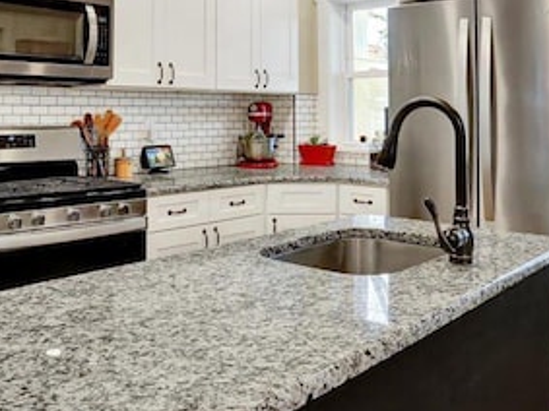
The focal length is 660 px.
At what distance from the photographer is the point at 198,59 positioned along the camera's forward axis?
146 inches

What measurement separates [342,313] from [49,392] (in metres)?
0.51

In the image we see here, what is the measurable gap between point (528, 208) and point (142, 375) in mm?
2433

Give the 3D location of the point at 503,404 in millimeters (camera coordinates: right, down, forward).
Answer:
(529, 455, 1635)

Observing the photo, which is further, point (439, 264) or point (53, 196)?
point (53, 196)

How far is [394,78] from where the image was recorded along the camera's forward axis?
3231mm

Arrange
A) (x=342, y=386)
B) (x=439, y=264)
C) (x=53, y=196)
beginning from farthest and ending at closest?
(x=53, y=196) → (x=439, y=264) → (x=342, y=386)

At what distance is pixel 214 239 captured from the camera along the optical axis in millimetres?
3492

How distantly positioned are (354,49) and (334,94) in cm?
34

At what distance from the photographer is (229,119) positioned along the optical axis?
4.41m

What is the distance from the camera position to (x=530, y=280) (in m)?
1.71

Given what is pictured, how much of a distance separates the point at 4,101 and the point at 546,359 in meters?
2.61

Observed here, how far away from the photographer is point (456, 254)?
1.55 m

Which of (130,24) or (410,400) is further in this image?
(130,24)

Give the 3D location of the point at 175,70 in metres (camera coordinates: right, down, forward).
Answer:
(-0.56, -0.76, 3.59)

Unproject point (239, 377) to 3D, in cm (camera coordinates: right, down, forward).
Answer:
(-5, 22, 88)

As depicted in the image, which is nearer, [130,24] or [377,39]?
[130,24]

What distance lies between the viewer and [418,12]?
123 inches

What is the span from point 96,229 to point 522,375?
5.95ft

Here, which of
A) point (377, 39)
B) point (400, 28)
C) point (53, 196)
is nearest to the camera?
point (53, 196)

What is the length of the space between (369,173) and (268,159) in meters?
0.71

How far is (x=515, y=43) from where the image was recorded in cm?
288

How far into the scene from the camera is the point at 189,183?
3.36 metres
